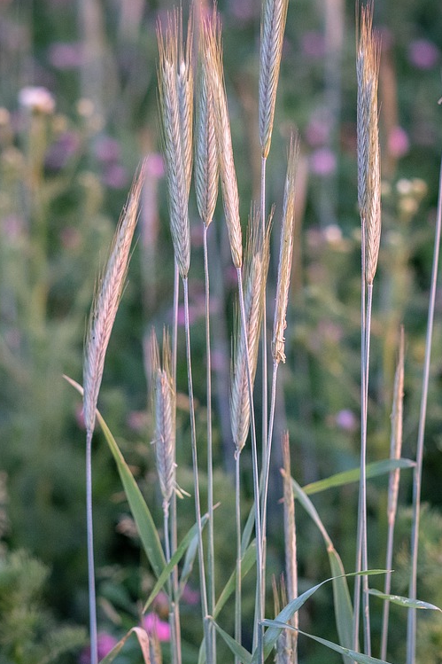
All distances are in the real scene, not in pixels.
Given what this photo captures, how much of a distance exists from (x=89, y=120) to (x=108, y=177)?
0.47 metres

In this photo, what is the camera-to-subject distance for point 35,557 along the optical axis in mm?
1579

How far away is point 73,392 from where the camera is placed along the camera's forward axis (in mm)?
1755

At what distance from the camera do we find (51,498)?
1809mm

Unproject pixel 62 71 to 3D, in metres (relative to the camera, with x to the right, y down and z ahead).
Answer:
(-0.61, -0.99, 3.38)

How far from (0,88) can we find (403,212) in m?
1.57

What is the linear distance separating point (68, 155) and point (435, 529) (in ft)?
5.78

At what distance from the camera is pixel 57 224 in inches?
98.7

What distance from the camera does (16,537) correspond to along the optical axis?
154 cm

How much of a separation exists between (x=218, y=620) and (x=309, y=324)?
0.82 m

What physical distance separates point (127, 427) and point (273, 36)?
102cm

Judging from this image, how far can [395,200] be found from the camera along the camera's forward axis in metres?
2.10

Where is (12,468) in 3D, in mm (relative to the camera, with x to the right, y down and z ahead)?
(-430, 282, 1770)

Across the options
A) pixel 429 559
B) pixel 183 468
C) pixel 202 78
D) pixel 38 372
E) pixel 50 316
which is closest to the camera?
pixel 202 78

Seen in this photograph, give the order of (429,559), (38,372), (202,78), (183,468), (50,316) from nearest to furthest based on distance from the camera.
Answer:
(202,78)
(429,559)
(183,468)
(38,372)
(50,316)

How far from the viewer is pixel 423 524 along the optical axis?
1062 millimetres

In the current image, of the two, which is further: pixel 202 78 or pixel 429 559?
pixel 429 559

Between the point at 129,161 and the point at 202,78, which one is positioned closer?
the point at 202,78

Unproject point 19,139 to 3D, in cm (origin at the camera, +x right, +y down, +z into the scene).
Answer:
(-67, -64, 295)

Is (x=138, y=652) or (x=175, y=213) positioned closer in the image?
(x=175, y=213)

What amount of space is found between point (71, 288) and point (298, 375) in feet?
2.28

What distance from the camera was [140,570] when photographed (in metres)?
1.17

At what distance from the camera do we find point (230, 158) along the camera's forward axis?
68cm
